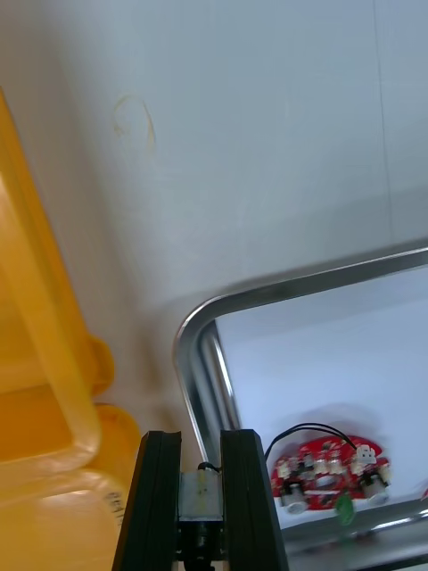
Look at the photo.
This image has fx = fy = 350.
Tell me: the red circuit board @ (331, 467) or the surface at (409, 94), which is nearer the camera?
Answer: the surface at (409, 94)
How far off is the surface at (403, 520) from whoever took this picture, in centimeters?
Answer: approximately 28.7cm
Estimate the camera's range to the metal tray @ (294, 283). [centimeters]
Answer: approximately 20.0cm
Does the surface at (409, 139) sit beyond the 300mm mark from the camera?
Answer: no
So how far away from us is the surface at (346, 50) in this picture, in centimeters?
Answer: approximately 19.4cm
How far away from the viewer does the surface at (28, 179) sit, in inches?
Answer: approximately 7.3in
